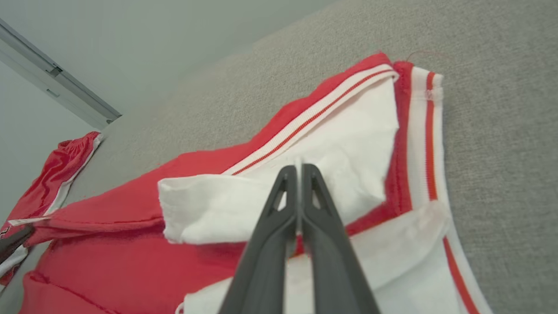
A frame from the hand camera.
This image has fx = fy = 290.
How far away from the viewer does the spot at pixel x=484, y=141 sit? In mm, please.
135 mm.

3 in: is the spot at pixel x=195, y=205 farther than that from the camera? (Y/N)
Y.

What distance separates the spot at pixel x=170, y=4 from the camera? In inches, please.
30.2 in.

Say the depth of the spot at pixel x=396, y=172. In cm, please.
14.2 cm.

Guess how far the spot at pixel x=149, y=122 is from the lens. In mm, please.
427 mm.

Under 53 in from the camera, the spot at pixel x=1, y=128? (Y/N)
Y.

